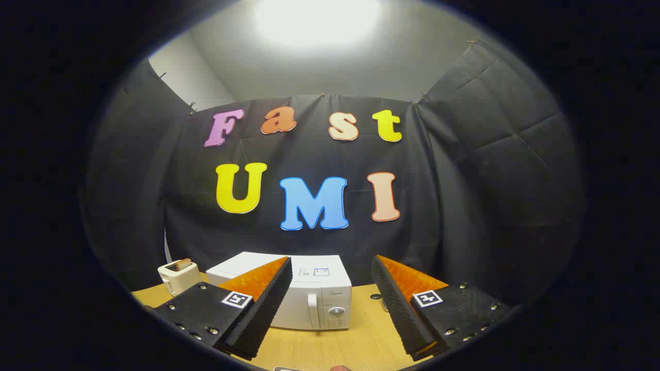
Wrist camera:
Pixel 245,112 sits 95.3 centimetres from the camera.
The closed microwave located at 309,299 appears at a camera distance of 31.3 centimetres.
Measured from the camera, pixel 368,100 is 103.8 centimetres away.
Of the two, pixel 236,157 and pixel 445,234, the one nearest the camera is pixel 445,234.
